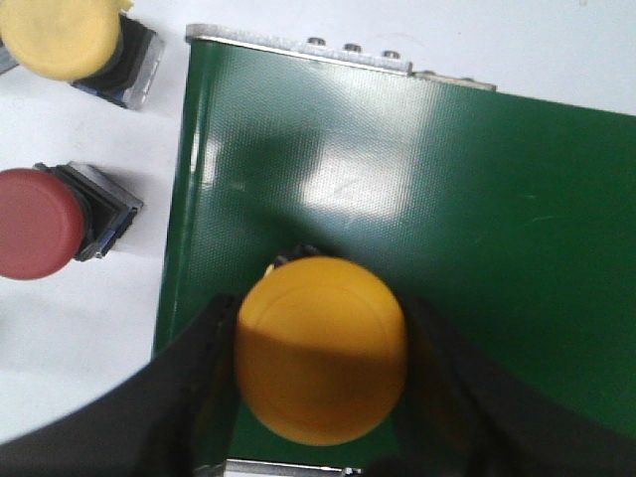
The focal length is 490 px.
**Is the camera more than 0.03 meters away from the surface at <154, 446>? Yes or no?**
yes

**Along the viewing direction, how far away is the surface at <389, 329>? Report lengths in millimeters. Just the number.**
109

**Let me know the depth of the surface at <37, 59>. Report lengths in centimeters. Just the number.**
16.3

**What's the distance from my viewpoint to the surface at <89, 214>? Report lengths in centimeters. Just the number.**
19.6

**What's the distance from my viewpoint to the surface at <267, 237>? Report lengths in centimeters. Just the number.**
18.0

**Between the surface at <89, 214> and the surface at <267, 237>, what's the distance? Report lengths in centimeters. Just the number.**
7.5

